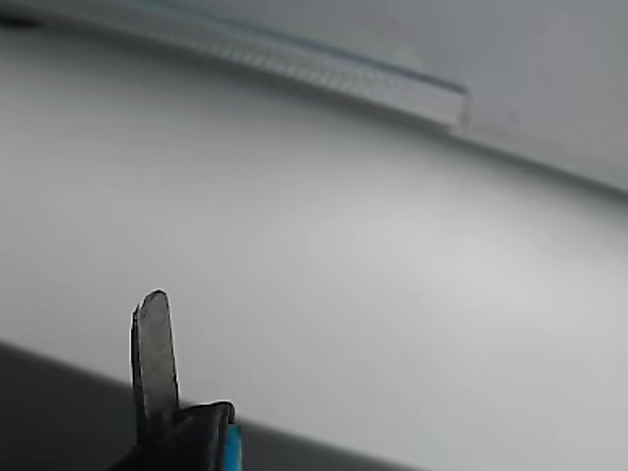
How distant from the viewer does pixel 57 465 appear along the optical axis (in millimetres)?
256

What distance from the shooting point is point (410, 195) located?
26.0 centimetres

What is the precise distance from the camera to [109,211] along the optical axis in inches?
10.18

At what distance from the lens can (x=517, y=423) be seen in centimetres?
26.1

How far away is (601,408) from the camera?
261 millimetres

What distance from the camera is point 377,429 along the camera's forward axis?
0.857ft

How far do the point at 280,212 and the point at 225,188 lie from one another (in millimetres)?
14

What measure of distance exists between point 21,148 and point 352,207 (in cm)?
8.0

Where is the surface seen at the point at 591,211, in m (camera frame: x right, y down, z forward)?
(0.066, -0.006, 0.260)

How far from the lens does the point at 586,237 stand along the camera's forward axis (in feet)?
0.854

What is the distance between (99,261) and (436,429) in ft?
0.291

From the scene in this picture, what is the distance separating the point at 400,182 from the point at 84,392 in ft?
0.293

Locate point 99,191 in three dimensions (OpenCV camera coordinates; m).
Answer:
(-0.050, -0.010, 0.258)

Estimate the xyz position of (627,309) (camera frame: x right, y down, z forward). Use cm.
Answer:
(7.5, 1.8, 26.1)

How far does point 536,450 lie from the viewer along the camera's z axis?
0.261 m

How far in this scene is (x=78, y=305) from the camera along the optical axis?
26.0 centimetres

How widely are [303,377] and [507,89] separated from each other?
0.282 feet

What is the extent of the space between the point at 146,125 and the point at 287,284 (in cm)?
4.9
